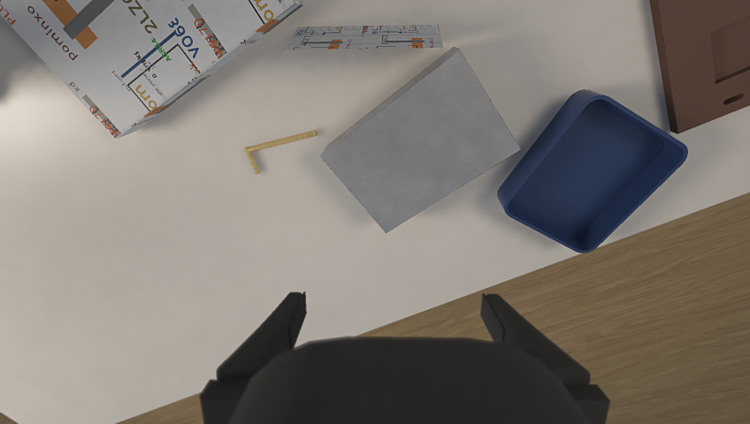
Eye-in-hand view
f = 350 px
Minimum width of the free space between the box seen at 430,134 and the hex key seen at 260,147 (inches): 0.5
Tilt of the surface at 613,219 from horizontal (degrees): 89
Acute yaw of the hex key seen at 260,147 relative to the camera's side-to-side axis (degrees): 15
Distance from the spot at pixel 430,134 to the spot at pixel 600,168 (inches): 6.8
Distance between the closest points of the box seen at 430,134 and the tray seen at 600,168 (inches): 0.9
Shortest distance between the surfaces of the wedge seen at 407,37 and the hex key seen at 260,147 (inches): 2.8
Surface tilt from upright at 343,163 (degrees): 90
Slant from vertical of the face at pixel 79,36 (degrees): 90
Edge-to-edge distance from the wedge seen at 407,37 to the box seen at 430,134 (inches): 0.4
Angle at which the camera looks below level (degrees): 62
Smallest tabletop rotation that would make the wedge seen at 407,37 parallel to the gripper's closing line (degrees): 1
